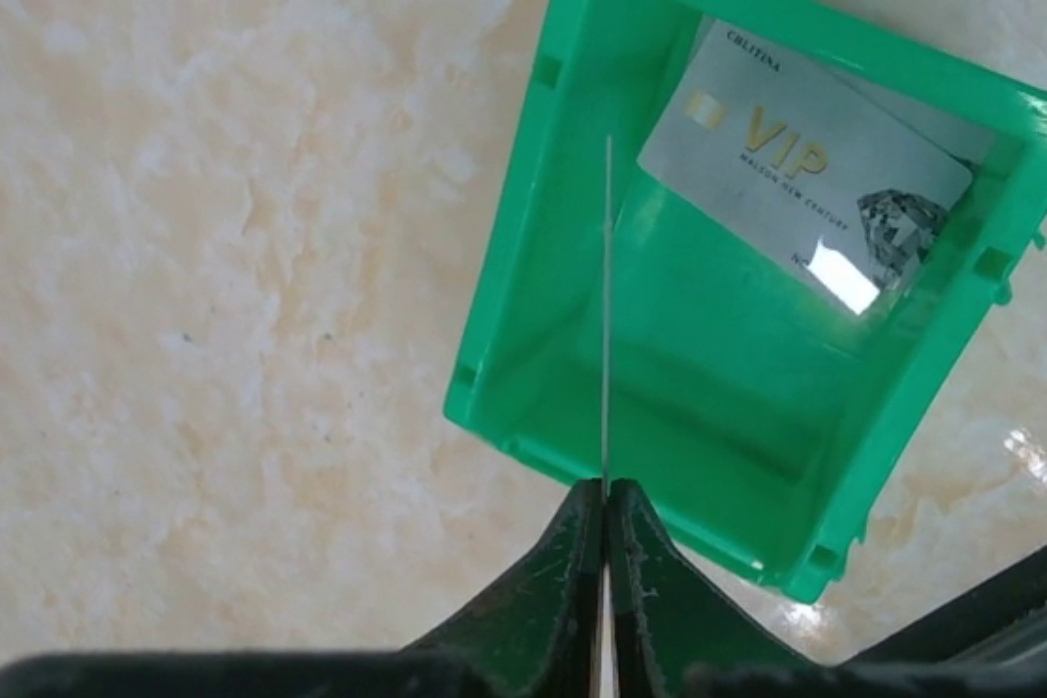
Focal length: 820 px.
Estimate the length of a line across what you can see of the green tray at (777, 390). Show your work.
True size ≈ 11.8 cm
Edges: (506, 182), (955, 358)
Size in the image = √((955 - 506)² + (358 - 182)²) = 482 px
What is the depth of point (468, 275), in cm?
31.5
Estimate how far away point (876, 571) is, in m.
0.306
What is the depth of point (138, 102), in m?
0.337
